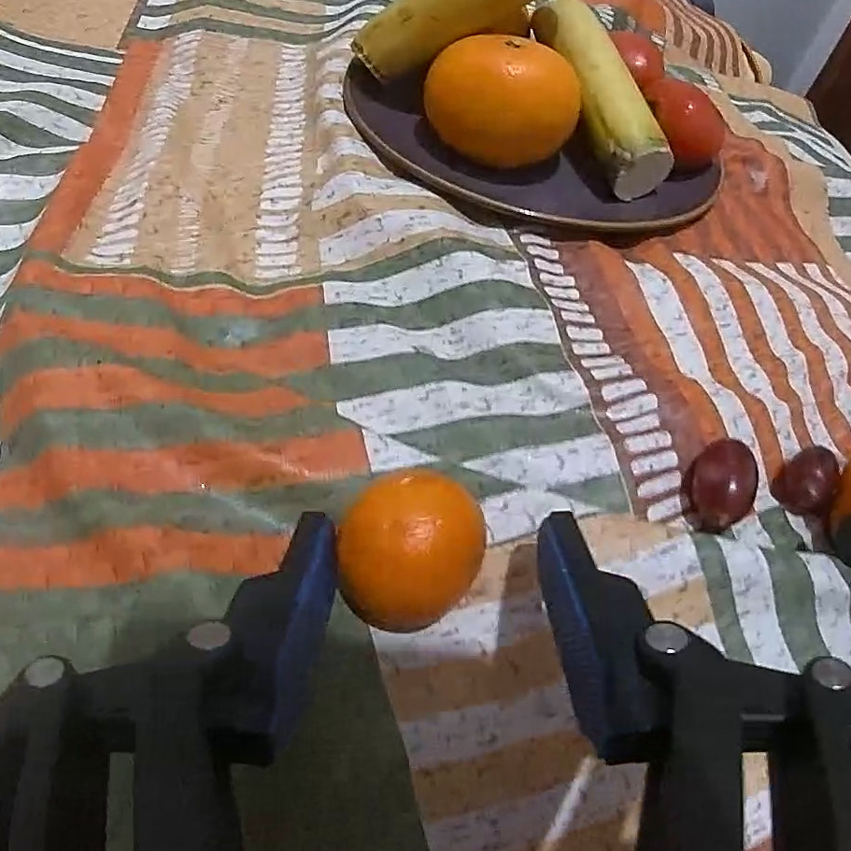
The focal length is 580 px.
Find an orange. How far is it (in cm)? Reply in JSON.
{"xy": [410, 545], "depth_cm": 10.9}
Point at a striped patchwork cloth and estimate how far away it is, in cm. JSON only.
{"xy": [104, 304], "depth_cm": 15.8}
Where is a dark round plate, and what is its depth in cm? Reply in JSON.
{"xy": [566, 191], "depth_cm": 24.4}
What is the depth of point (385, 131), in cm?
22.7
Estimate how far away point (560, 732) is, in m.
0.11
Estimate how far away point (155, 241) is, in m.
0.19
